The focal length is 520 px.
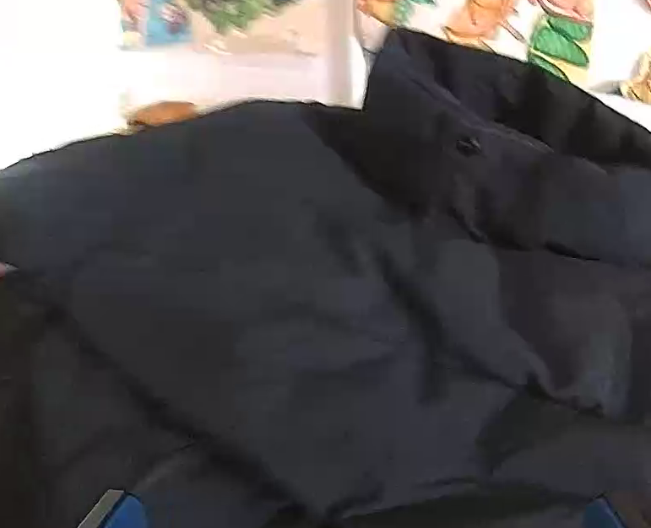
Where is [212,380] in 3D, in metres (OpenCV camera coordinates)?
(-0.057, 0.057, 0.252)

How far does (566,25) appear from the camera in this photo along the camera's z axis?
42.7 cm

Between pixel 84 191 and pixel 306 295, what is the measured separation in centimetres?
23.5

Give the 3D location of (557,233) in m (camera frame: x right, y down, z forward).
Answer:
(0.144, -0.023, 0.304)

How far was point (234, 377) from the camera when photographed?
247mm

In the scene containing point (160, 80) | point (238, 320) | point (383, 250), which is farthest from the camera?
point (160, 80)

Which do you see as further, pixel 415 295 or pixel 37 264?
pixel 37 264

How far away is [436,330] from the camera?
25.2 centimetres

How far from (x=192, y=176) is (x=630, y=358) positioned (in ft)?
1.08

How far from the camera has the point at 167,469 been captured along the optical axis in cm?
23.8

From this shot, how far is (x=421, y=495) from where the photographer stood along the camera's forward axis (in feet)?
0.64

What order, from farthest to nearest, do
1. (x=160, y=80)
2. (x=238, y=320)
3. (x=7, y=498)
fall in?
(x=160, y=80) > (x=238, y=320) > (x=7, y=498)

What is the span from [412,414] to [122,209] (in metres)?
0.28

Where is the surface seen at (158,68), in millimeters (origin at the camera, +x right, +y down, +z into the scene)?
(-302, -360, 867)

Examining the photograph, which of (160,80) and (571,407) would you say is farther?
(160,80)

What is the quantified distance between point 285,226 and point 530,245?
0.509 ft

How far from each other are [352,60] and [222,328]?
0.45 metres

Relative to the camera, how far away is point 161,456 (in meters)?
0.24

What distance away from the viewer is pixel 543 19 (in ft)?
1.44

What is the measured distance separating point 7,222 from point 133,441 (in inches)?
9.48

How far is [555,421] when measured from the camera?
0.21m

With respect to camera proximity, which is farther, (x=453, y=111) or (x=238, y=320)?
(x=453, y=111)

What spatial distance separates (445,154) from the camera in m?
0.34
